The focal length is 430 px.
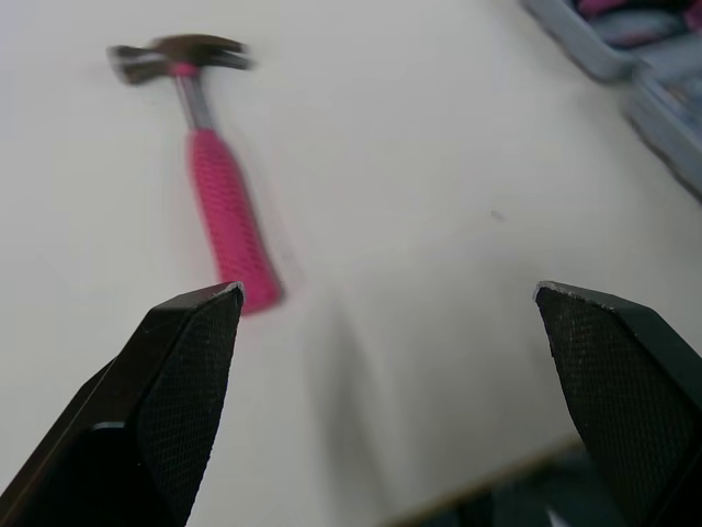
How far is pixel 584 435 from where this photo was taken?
81 millimetres

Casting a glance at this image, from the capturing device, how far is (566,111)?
0.237 meters

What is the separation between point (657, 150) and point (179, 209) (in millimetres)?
247

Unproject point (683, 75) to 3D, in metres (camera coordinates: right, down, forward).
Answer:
(0.185, -0.104, 0.238)

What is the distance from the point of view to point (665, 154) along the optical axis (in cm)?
22.3

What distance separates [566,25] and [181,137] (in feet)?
0.754

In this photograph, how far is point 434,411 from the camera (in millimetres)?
179

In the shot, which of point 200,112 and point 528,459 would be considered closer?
point 528,459

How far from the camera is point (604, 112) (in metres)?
0.235

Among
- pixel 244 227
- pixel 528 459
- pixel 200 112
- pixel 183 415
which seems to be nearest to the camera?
pixel 183 415

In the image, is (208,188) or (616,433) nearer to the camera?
(616,433)

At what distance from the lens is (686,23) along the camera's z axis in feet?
0.810

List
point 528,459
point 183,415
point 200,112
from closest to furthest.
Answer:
point 183,415, point 528,459, point 200,112

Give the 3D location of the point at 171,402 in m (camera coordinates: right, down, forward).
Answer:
(-0.027, 0.021, 0.063)

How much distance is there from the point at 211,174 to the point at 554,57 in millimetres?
206

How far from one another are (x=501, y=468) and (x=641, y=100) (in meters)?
0.200

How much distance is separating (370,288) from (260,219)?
0.064 m

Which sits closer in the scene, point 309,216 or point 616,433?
point 616,433

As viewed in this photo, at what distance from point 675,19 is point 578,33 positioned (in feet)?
0.180

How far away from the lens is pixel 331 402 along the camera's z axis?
18.0 centimetres

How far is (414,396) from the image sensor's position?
0.595ft

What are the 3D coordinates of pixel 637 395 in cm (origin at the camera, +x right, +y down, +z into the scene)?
(4.4, 2.1, 6.6)

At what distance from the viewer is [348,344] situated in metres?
0.190
